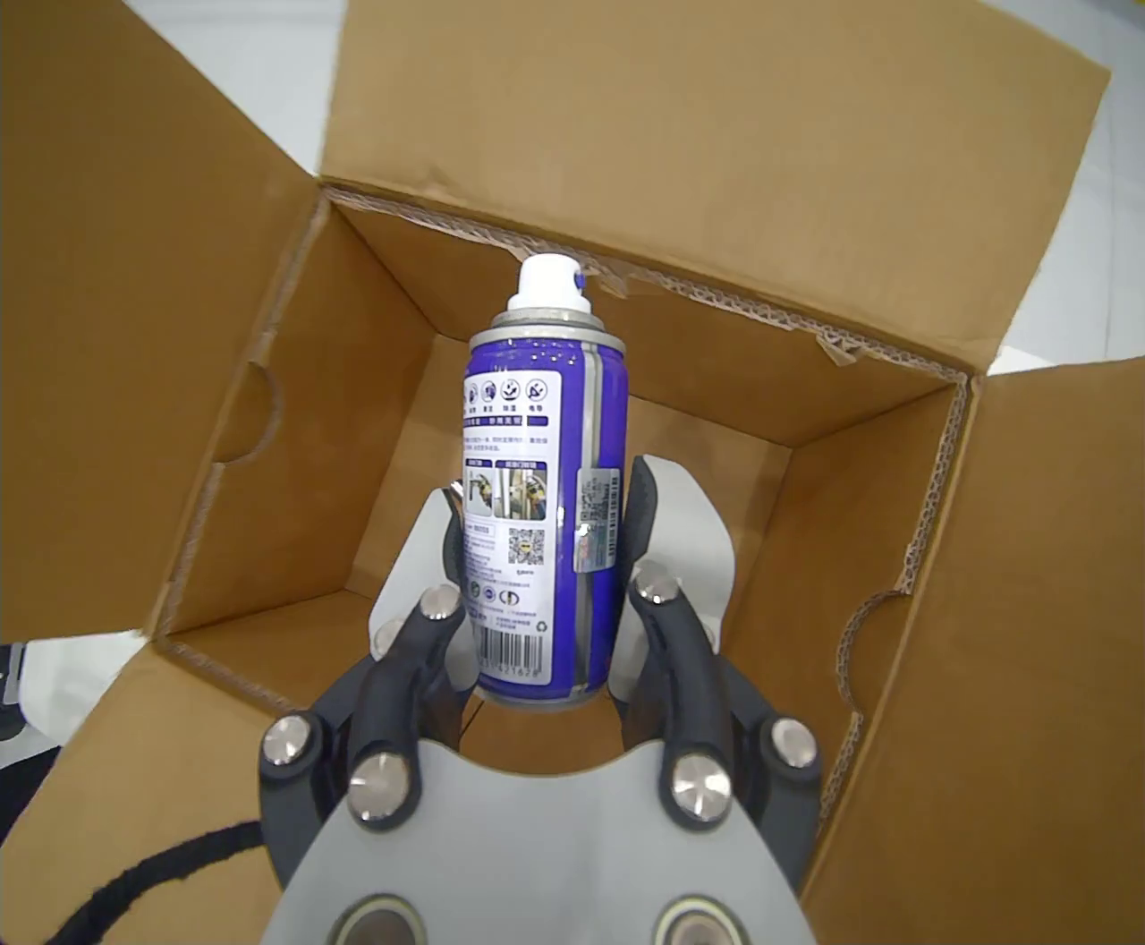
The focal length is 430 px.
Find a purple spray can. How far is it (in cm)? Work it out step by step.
Position in the image: (537, 503)
Edges: (539, 707), (548, 254)
Size in the image = √((548 - 539)² + (707 - 254)²) = 453 px
Physical size ≈ 11.0 cm
Depth = focal length × physical size / size in the image = 430 × 11.0 / 453 = 10.4 cm
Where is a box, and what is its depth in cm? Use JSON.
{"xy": [679, 124], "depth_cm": 15.5}
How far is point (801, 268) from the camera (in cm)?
16.3
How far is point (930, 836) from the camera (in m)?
0.132
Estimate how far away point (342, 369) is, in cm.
24.4
